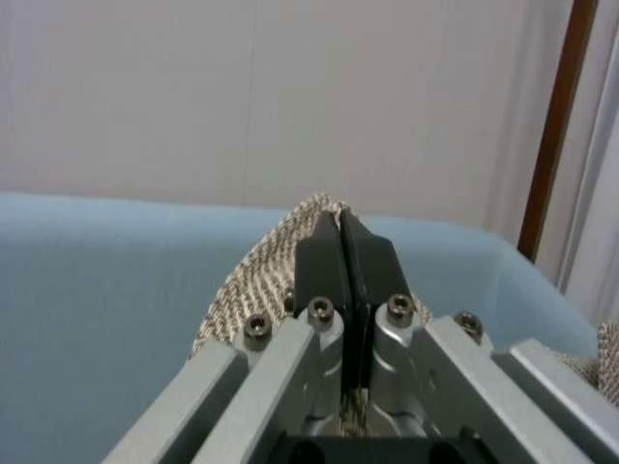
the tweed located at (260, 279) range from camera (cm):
14.9
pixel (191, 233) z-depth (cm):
51.6
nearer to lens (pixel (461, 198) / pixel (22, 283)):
pixel (22, 283)
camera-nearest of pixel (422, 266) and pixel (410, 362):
pixel (410, 362)
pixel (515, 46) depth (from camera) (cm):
82.7
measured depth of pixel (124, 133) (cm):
56.1
